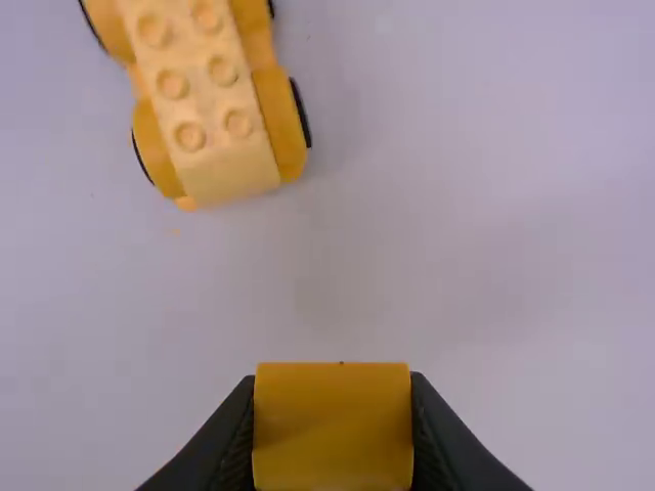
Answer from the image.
I'd like to know which is nearer the camera: the yellow block at x=333, y=423 or the spot at pixel x=174, y=452.

the yellow block at x=333, y=423

What is the direct line distance between the spot at pixel x=37, y=238 and the yellow block at x=333, y=423? Measure in centimeters.

15.1 centimetres

Find the distance between the spot at pixel x=309, y=264 and the camera. Measure in centimeters.

17.7 centimetres

